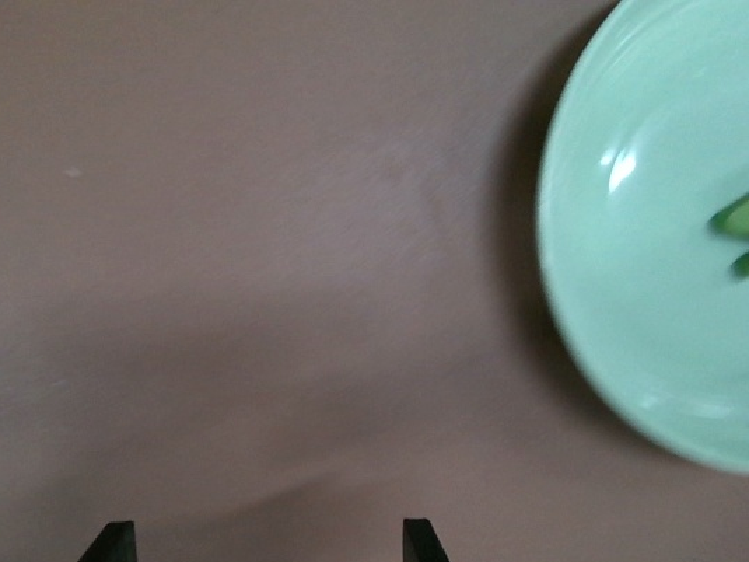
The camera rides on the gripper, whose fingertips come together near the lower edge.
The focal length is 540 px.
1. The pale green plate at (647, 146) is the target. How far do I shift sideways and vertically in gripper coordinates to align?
right 14.3 cm, up 12.8 cm
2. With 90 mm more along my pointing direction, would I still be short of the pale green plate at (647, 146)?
no
